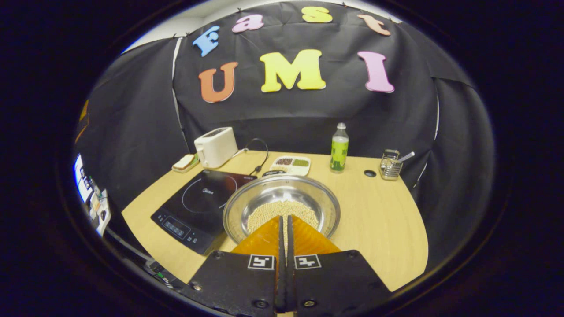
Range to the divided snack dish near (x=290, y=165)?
Its depth is about 23.4 inches.
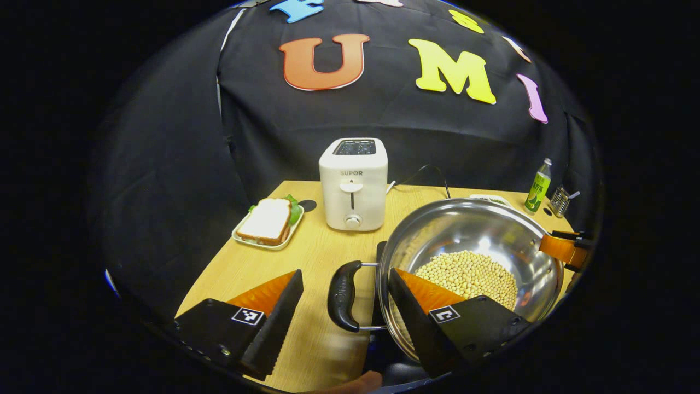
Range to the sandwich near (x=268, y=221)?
Its depth is about 12.7 inches.
